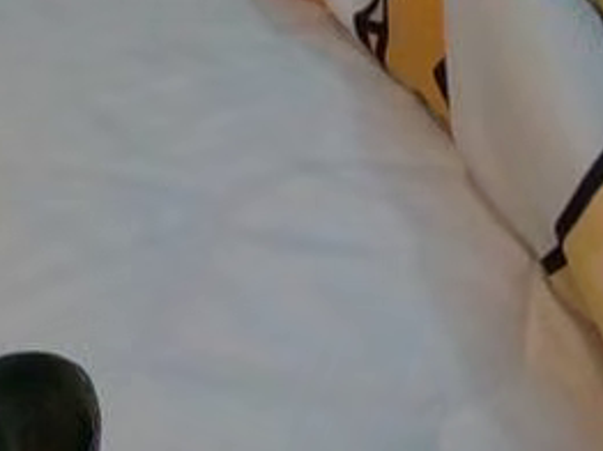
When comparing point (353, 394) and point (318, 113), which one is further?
point (318, 113)

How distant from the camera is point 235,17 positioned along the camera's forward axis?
44.4cm

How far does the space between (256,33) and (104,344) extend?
189 millimetres

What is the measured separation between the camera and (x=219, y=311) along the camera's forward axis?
0.989 ft

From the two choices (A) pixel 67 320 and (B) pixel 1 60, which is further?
(B) pixel 1 60

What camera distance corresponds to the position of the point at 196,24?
1.459 ft

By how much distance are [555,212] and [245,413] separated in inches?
4.29

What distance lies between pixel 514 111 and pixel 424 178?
59mm

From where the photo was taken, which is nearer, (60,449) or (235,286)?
(60,449)

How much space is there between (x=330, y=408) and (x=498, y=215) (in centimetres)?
9.9

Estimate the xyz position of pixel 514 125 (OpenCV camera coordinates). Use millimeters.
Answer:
(66, -30, 290)

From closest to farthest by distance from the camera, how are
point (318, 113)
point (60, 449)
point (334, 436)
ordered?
point (60, 449), point (334, 436), point (318, 113)

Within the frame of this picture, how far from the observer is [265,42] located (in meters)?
0.425

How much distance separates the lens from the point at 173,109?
392 millimetres

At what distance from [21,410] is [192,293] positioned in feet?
0.738

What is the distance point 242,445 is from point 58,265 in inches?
4.14

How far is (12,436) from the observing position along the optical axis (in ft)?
0.258

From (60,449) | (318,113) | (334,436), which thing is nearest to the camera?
(60,449)

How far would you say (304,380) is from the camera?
0.278 meters

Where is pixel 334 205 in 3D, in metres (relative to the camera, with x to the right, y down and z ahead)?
(0.012, -0.006, 0.335)

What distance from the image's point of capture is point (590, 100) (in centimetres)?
26.9

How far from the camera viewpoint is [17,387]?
90 millimetres

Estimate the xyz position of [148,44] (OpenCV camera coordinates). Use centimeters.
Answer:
(-7.0, -8.2, 43.5)
